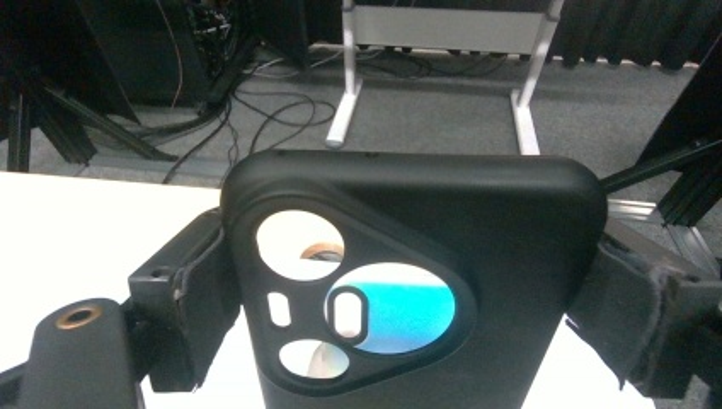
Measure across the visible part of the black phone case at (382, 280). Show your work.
Actual span ≈ 7.3 cm
Endpoints: (240, 280), (581, 280)
Span in the image = 581 - 240 = 341 px
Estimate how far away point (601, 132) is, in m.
1.531
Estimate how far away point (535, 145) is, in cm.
139.8
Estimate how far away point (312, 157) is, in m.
0.074
